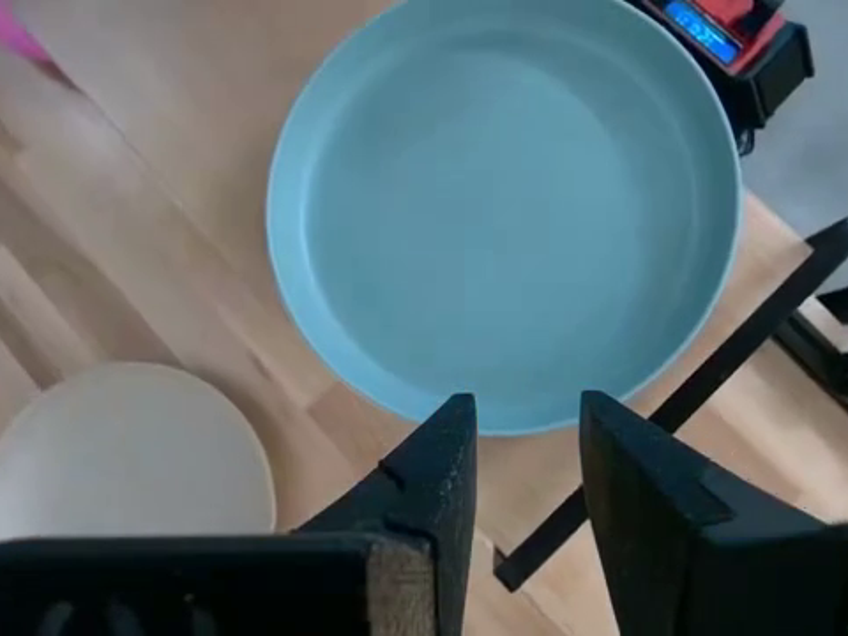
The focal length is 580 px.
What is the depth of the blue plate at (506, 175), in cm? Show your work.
Physical size ≈ 18.7 cm
Edge pixels: (267, 217), (739, 217)
Apparent size = 739 - 267 = 472 px
Depth = focal length × physical size / apparent size = 580 × 18.7 / 472 = 23.0 cm
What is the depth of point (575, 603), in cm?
38.3
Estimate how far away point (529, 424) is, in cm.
22.5
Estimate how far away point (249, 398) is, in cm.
40.7
